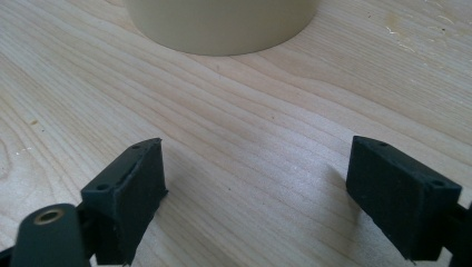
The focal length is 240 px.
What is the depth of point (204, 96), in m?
0.12
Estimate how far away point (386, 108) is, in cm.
12.1
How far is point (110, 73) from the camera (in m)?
0.13
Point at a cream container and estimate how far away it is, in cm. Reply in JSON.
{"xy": [223, 26], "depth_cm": 12.2}
